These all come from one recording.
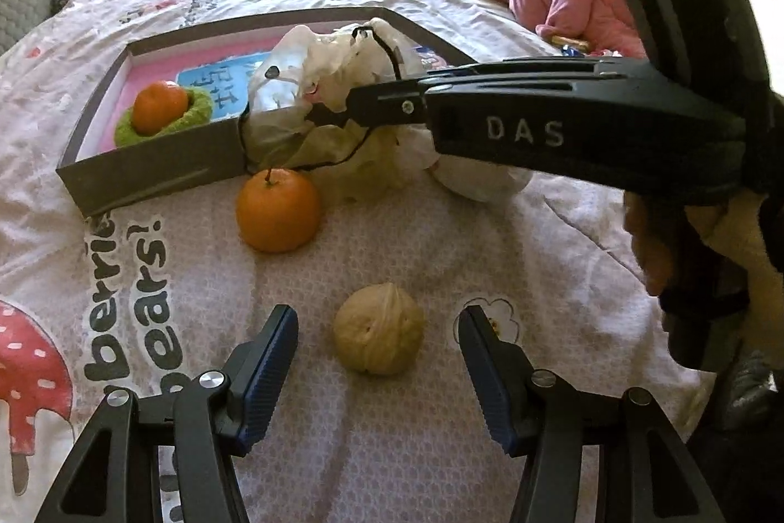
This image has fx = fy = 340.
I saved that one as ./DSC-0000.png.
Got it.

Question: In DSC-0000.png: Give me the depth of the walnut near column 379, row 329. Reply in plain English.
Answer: 11.2 cm from the camera.

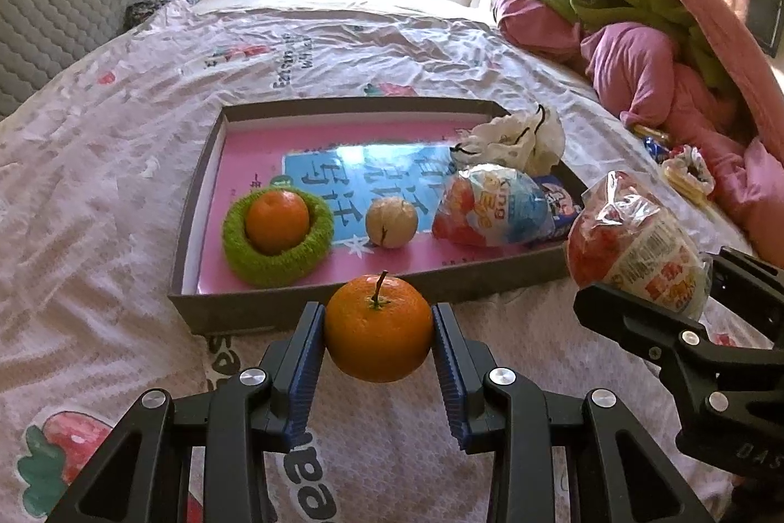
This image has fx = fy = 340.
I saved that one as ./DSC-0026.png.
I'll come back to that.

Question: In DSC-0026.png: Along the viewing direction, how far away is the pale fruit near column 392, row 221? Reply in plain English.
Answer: Maybe 20.6 cm.

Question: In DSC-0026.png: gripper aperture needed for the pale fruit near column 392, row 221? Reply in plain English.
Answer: The pale fruit near column 392, row 221: about 3.3 cm.

